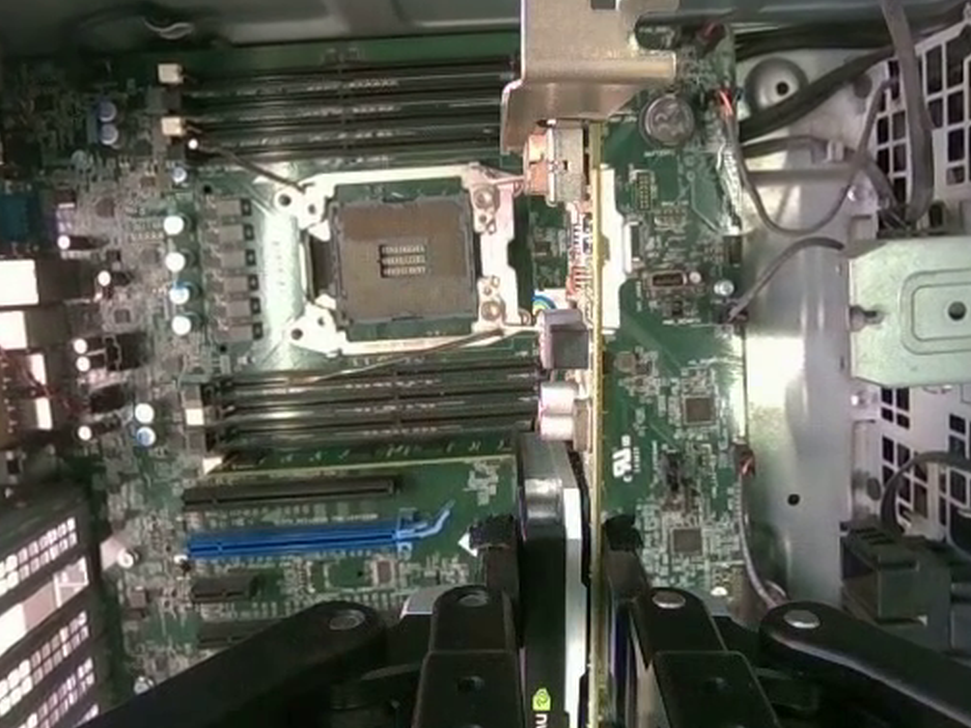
**To get the motherboard at 319,327 more centred, should the arm rotate the camera a bit right?
(A) yes (B) no**
(B)

**Imagine wiping the image blank with a sideways stroke beginning at the right border. Does the motherboard at 319,327 vanish ahead of the centre point?
(A) no (B) yes**
(A)

